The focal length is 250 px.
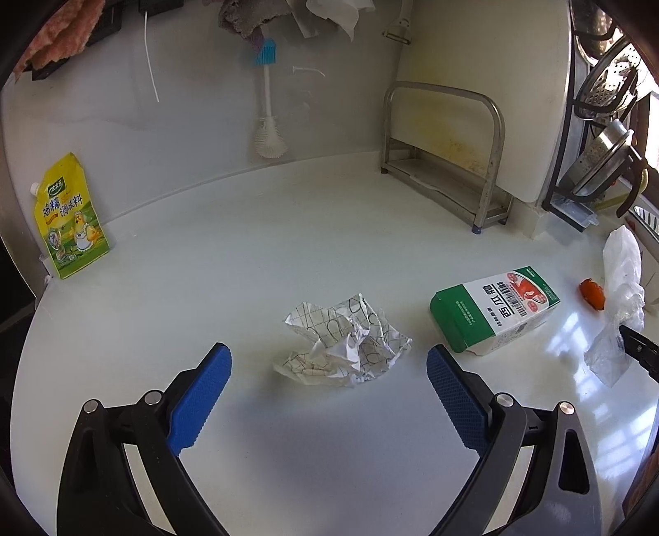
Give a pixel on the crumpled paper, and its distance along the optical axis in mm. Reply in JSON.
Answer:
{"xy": [345, 342], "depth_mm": 115}

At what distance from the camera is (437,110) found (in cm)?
25.8

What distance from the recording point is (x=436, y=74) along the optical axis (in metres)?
0.24

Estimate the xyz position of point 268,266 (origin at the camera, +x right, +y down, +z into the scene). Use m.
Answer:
(-0.060, -0.009, 0.240)

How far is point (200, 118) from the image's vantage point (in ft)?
0.85

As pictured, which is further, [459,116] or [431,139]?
[431,139]

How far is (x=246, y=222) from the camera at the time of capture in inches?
12.05

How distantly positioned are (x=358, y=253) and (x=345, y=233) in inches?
1.49

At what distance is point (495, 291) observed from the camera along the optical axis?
16.9 cm

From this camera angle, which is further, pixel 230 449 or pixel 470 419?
pixel 230 449

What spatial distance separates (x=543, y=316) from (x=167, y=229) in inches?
17.83

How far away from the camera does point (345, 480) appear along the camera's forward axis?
0.349 ft

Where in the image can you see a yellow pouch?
(69, 218)

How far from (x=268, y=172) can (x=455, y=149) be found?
0.27m

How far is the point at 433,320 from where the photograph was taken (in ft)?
0.61

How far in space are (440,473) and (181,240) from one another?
353 mm

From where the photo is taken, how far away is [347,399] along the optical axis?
14.5 centimetres

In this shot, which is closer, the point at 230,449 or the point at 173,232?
the point at 230,449

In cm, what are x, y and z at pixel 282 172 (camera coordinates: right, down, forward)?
(-7.1, -15.7, 35.6)
